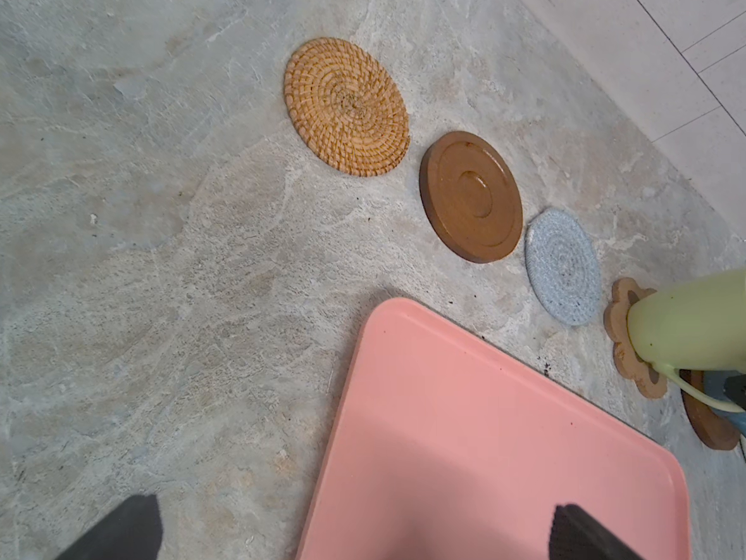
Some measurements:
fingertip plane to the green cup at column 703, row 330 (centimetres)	26
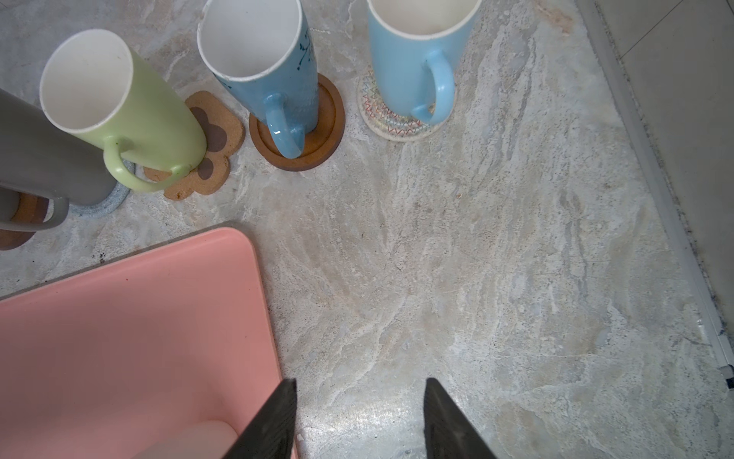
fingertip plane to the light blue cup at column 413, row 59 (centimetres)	17
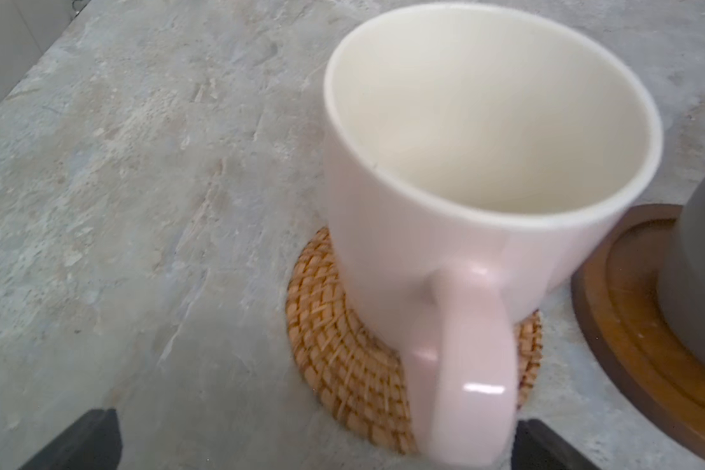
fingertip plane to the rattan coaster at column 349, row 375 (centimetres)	6
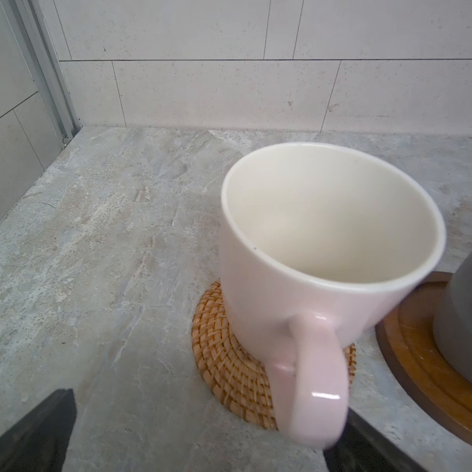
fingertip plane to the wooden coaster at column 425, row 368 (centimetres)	5
